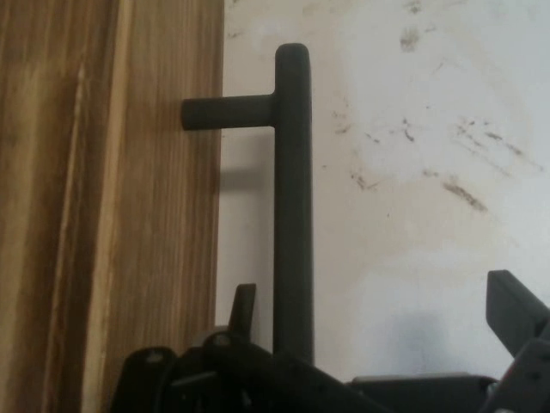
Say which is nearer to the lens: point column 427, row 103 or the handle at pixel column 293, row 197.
handle at pixel column 293, row 197
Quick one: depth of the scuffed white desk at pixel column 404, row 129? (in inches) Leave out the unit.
10.7
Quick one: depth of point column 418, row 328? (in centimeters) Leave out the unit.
24.7
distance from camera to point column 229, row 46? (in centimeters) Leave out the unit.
30.2
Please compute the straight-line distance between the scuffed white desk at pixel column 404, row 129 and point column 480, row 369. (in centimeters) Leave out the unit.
12.2
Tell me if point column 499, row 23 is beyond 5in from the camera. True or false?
True
